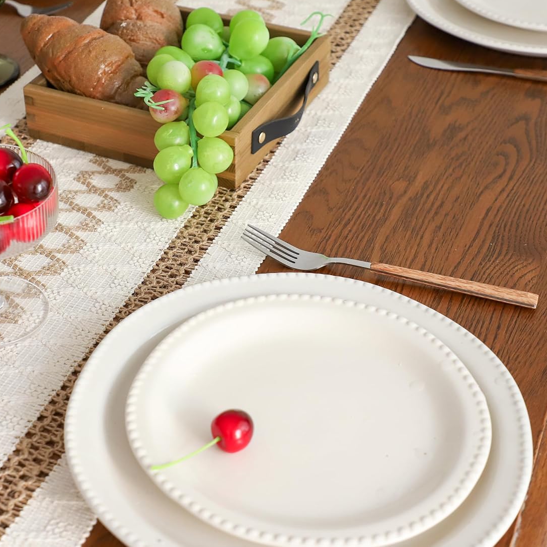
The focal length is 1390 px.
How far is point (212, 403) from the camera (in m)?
0.880
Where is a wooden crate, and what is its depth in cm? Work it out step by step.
Location: (142, 127)
Edges: (28, 132), (325, 84)
Apparent size = √((325 − 28)² + (132 − 84)²) = 301 px
Actual size ≈ 23.7 cm
Depth = focal length × actual size ÷ apparent size = 1390 × 23.7 ÷ 301 = 109.4 cm
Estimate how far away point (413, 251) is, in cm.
100.5
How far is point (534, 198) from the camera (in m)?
1.054
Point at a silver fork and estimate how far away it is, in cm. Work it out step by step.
Location: (389, 270)
Edges: (242, 238), (536, 302)
Apparent size = √((536 − 242)² + (302 − 238)²) = 301 px
Actual size ≈ 21.3 cm
Depth = focal length × actual size ÷ apparent size = 1390 × 21.3 ÷ 301 = 98.4 cm
